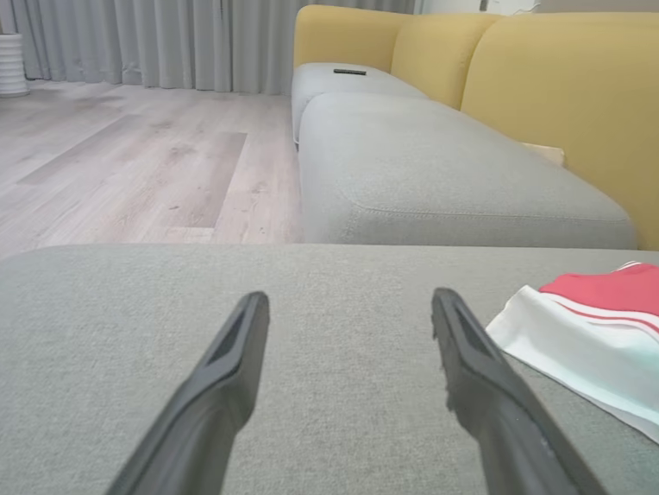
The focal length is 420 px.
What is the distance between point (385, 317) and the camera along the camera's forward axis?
325 mm

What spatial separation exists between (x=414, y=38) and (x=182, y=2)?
1.99 m

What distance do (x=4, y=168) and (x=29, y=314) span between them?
65.55 inches

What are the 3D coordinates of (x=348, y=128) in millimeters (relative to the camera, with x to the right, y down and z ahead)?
(48, -287, 1035)

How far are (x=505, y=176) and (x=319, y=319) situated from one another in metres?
0.58

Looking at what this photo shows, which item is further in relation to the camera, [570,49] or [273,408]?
[570,49]

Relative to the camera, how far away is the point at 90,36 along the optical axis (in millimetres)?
3277

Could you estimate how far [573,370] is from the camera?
0.881 feet

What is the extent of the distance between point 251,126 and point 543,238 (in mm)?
2117

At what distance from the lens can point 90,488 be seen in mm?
199

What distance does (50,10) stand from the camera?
10.430 ft

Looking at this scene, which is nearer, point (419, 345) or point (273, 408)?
point (273, 408)

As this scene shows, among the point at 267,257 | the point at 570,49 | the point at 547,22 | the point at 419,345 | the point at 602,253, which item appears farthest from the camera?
the point at 547,22

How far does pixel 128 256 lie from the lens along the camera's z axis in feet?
1.35

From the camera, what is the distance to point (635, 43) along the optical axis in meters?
0.82

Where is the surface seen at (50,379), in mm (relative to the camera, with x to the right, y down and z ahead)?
(-172, 82, 260)

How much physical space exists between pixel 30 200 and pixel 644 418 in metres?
1.63

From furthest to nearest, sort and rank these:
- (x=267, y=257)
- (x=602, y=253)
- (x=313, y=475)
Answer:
1. (x=602, y=253)
2. (x=267, y=257)
3. (x=313, y=475)

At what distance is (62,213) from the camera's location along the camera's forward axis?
1302mm

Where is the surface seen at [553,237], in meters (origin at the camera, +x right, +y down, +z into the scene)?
(0.373, -0.017, 0.687)

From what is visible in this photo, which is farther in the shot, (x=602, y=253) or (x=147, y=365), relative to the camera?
(x=602, y=253)

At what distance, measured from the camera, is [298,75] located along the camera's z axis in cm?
233.2

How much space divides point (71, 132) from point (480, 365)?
2.45m
